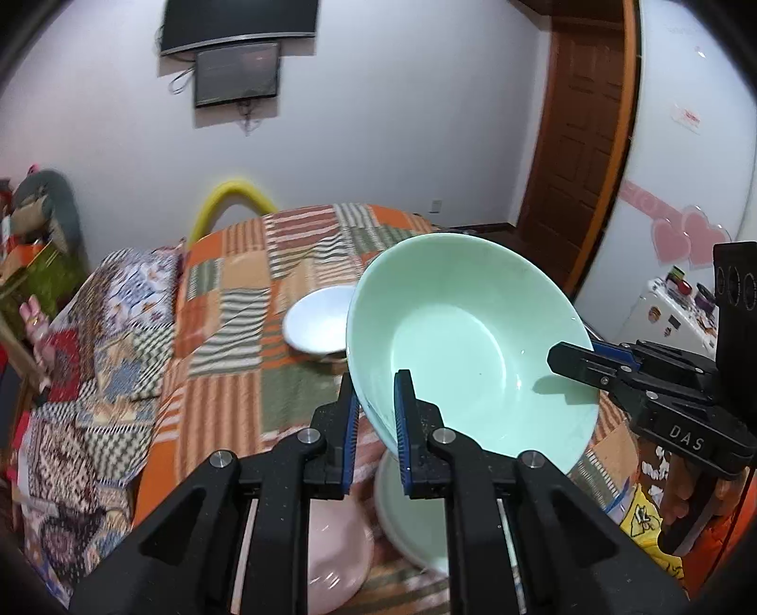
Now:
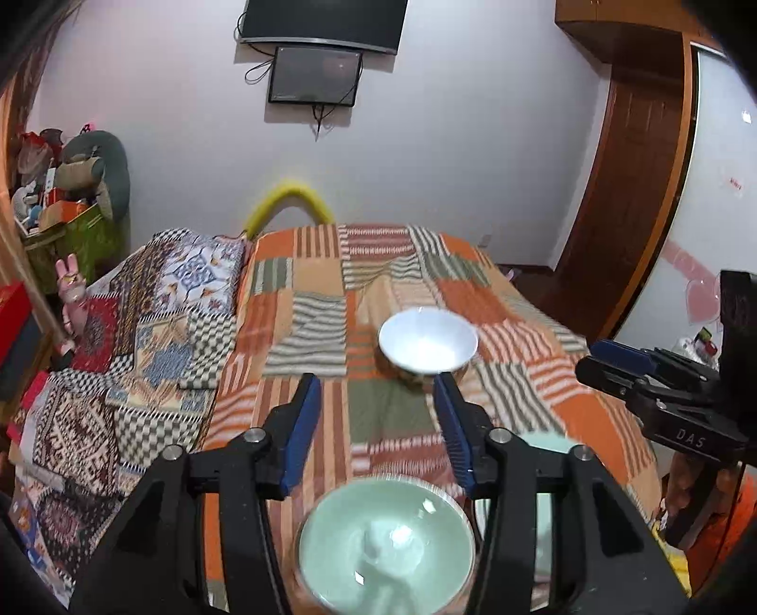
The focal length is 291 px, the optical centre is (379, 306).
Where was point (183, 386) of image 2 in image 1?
[134, 398]
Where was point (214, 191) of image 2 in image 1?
[157, 205]
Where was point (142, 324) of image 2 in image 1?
[98, 348]
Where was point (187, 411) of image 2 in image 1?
[140, 421]
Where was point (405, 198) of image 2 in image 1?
[345, 176]
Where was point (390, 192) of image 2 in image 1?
[328, 173]
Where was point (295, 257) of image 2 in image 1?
[224, 256]
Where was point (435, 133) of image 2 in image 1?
[367, 107]
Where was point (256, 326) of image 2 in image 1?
[190, 330]
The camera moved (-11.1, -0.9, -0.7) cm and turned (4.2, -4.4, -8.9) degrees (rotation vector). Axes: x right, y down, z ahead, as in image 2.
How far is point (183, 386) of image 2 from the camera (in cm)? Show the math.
Same point in image 1: (134, 398)
Lens distortion: too large to triangulate
Estimated depth ≈ 40.9 cm
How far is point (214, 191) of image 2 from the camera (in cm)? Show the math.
Same point in image 1: (157, 205)
Lens distortion: too large to triangulate
Estimated depth ≈ 119.4 cm
